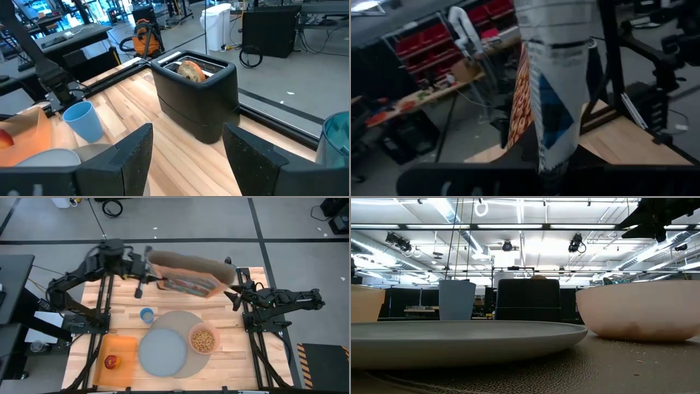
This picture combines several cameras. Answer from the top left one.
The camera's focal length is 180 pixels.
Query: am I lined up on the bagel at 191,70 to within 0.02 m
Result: No.
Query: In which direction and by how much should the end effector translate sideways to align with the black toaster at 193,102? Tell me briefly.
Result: About 0.032 m right, I think.
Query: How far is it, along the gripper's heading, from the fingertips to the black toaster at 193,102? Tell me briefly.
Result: Close to 0.246 m.
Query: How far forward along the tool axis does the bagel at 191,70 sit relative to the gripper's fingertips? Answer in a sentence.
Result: It's 0.280 m.
